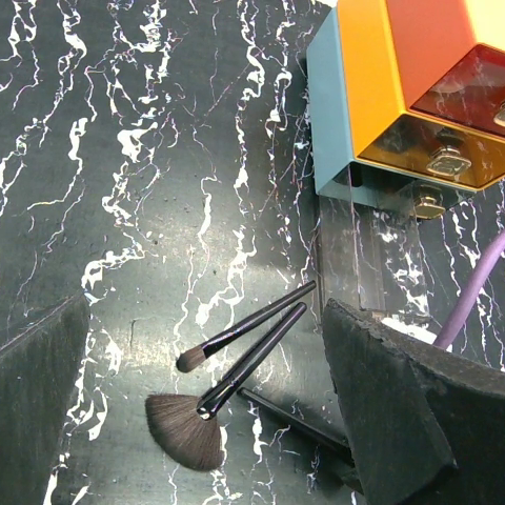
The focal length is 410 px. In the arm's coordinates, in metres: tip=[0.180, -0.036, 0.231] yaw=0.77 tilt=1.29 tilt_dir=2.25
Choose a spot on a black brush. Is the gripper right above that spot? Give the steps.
Black brush: pixel (193, 357)
Going straight down, the gripper lands at: (125, 378)
Gap right in the image ~ 0.055 m
Gap up in the image ~ 0.019 m
Image right, in the arm's axes = (cos(yaw), sin(yaw)) = (cos(0.77), sin(0.77)) = (0.718, 0.696)
Image up, in the arm's axes = (-sin(yaw), cos(yaw)) = (-0.696, 0.718)
Move = gap right * image right + gap up * image up = 0.055 * (0.718, 0.696) + 0.019 * (-0.696, 0.718) = (0.026, 0.052) m
New position = tip + move = (0.180, -0.036) + (0.026, 0.052) = (0.206, 0.016) m
Distance to move = sqrt(0.026**2 + 0.052**2) = 0.058 m
Lined up (within 0.02 m)? 0.058 >= 0.02, so no
